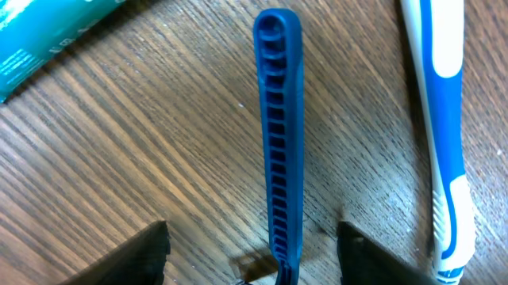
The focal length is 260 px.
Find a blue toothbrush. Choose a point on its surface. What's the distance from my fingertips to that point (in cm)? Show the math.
Where the fingertips would meet: at (252, 234), depth ≈ 9.5 cm
Blue toothbrush: at (278, 28), depth ≈ 6.4 cm
Forward = object depth - fingertip depth = 6.4 - 9.5 = -3.1 cm
Right of the fingertips ≈ 0.7 cm
Down from the fingertips ≈ -6.2 cm
Straight-line distance = √(forward² + right² + down²) = √((-3.1)² + 0.7² + (-6.2)²) = 7.0 cm
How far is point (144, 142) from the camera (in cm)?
9.1
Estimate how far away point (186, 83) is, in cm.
8.0
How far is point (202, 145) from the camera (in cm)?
8.9
